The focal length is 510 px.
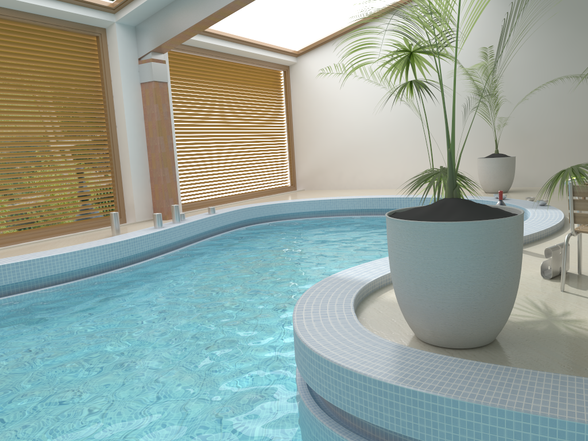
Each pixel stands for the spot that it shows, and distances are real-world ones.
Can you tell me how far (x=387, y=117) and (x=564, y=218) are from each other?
18.8 feet

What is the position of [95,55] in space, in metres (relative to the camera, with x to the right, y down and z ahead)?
(-3.09, -2.56, 7.93)

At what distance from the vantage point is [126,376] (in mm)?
2990

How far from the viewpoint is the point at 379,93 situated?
11.2m

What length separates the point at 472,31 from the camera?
33.0ft

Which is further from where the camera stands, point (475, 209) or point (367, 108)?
point (367, 108)

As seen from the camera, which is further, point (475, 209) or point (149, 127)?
point (149, 127)

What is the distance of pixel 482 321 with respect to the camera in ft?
7.71

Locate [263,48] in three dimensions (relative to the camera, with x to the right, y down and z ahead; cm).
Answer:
(-66, -368, 1089)

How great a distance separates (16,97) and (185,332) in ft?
16.4

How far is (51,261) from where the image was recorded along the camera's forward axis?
5.25 m

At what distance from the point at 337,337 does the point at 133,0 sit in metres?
6.68

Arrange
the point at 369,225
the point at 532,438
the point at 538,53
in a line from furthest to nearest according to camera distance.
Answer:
the point at 538,53
the point at 369,225
the point at 532,438

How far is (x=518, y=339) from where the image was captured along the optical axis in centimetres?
254

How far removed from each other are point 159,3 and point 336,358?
6783 mm

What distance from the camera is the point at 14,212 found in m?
6.89

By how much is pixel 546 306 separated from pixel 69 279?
465 cm

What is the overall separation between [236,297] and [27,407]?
2043mm

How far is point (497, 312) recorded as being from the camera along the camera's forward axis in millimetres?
2359

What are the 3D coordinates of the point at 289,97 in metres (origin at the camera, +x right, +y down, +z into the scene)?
(-0.10, -2.98, 12.32)

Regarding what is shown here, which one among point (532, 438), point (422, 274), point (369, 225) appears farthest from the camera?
point (369, 225)

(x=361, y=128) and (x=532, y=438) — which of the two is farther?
(x=361, y=128)

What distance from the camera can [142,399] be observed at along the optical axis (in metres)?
2.70
